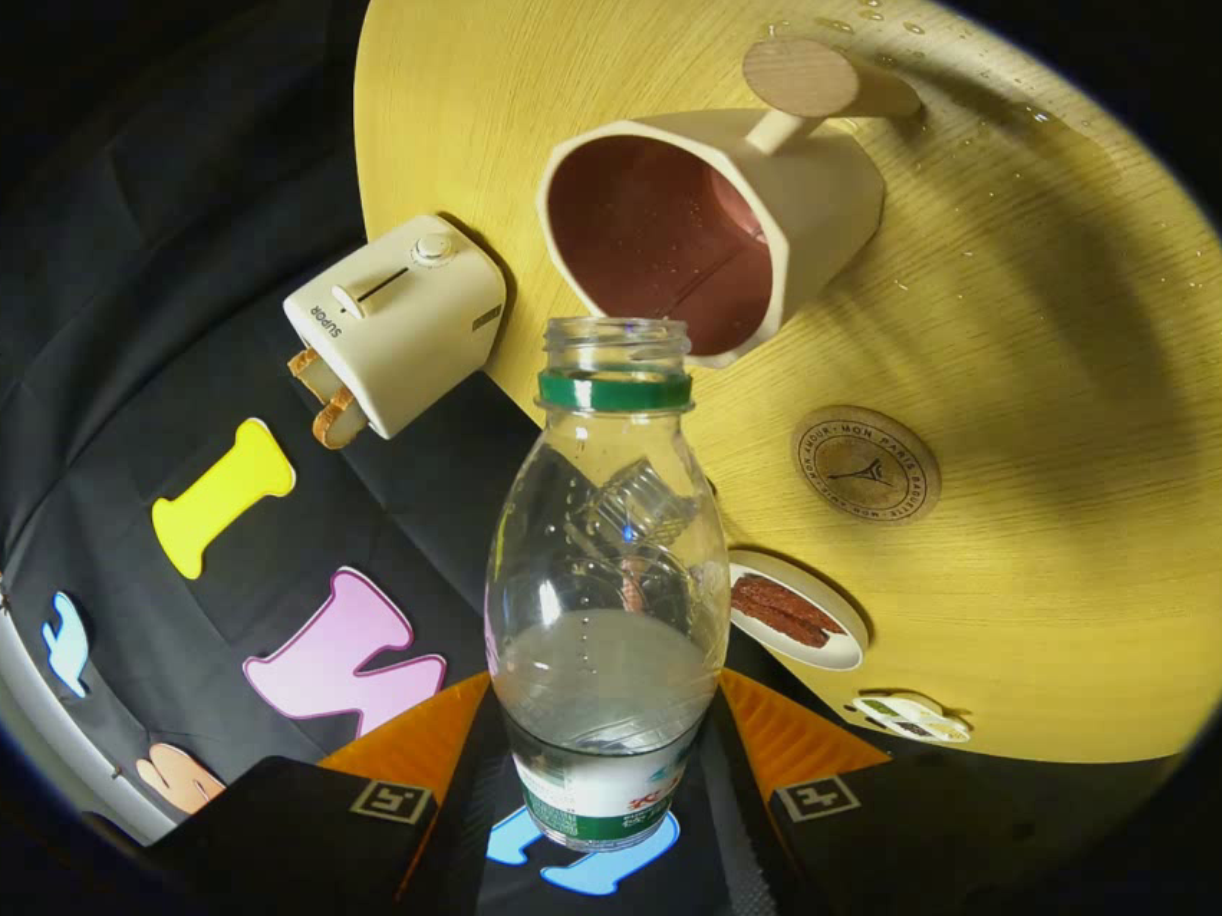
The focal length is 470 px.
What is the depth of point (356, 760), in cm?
8.0
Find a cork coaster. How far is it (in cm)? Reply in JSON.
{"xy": [863, 455], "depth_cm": 26.6}
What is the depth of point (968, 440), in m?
0.20
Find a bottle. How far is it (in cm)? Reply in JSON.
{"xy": [608, 587], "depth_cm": 9.0}
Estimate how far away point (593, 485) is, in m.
0.09
